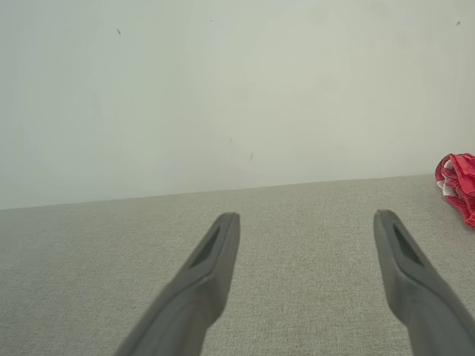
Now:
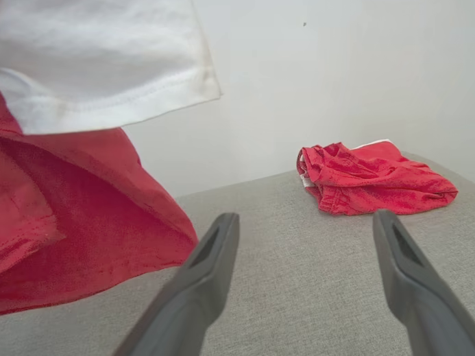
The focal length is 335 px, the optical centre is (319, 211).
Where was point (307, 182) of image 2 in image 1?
[447, 191]
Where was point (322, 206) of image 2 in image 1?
[471, 221]
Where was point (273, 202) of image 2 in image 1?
[409, 206]
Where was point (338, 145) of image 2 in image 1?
out of view
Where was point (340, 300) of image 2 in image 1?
out of view
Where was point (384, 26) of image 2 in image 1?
out of view
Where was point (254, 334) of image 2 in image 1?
[403, 342]
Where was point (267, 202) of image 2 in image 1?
[403, 205]
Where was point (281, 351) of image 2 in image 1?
out of view
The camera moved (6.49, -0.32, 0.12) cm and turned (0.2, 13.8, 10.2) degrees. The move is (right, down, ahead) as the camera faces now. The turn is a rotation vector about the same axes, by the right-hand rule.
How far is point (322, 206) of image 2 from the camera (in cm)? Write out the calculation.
Same point in image 1: (471, 221)
Lens distortion: small
Corrected for the turn = (471, 221) rotated by (-0.2, -13.8, -10.2) degrees = (382, 203)
Shift in x = 382 - 322 = 60 px
Pixels from centre = 382 - 319 = 63 px
Depth = (focal length * move right - pixels from centre * move ahead) / shift = (335 * 6.49 - 63 * 0.12) / 60 = (2174.15 - 7.56) / 60 = 2166.59 / 60 = 36.1 cm
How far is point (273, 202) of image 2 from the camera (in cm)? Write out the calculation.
Same point in image 1: (409, 206)
Lens distortion: small
Corrected for the turn = (409, 206) rotated by (-0.2, -13.8, -10.2) degrees = (325, 199)
Shift in x = 325 - 273 = 52 px
Pixels from centre = 325 - 319 = 6 px
Depth = (focal length * move right - pixels from centre * move ahead) / shift = (335 * 6.49 - 6 * 0.12) / 52 = (2174.15 - 0.72) / 52 = 2173.43 / 52 = 41.8 cm
